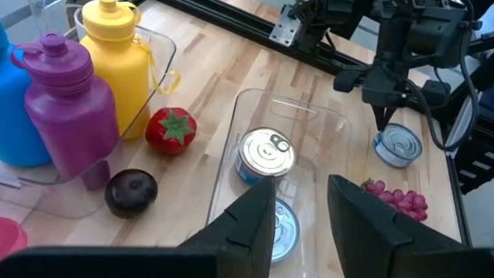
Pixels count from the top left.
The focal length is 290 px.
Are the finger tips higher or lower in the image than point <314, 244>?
higher

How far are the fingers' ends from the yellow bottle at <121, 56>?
29.4 centimetres

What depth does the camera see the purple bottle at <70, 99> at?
26.0 centimetres

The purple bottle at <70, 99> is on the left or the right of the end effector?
left

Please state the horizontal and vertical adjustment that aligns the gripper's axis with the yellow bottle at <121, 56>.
left by 18.3 centimetres, up by 2.9 centimetres

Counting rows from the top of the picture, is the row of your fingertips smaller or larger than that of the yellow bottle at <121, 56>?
larger

